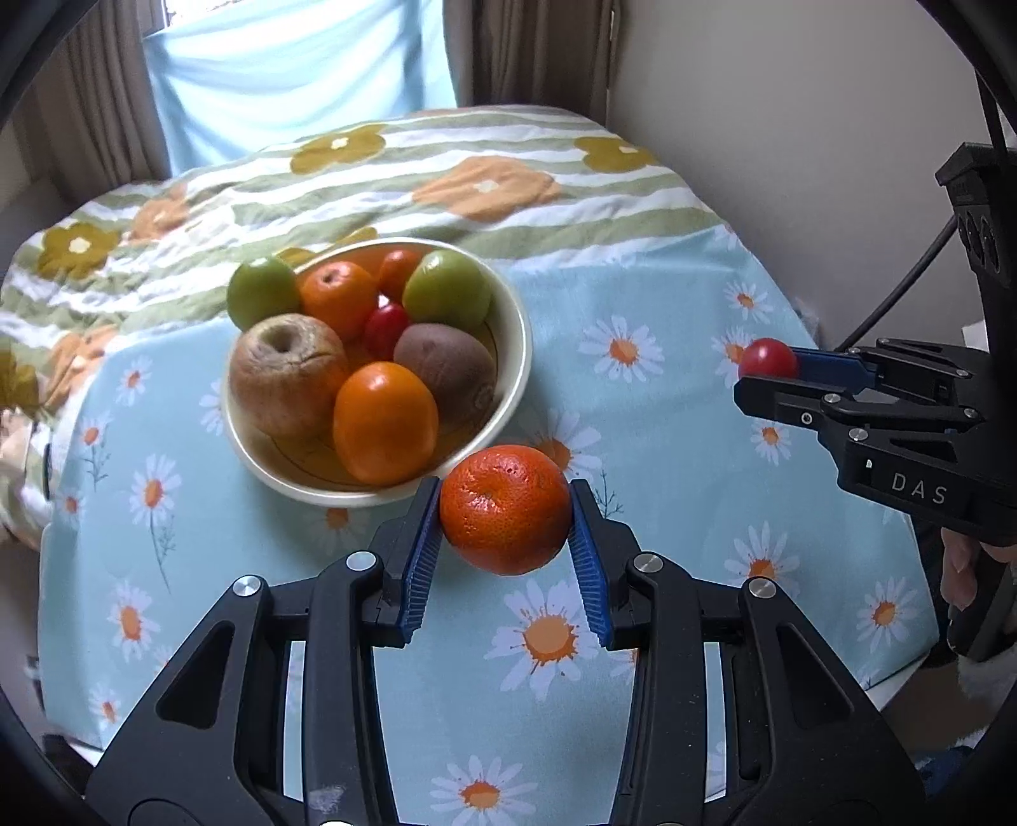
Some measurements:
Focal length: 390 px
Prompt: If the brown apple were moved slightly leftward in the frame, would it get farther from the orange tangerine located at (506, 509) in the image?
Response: Yes

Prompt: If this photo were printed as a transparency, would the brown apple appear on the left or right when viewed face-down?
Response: Right

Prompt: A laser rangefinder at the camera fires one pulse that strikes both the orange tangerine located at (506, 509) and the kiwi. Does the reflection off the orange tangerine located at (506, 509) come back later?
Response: No

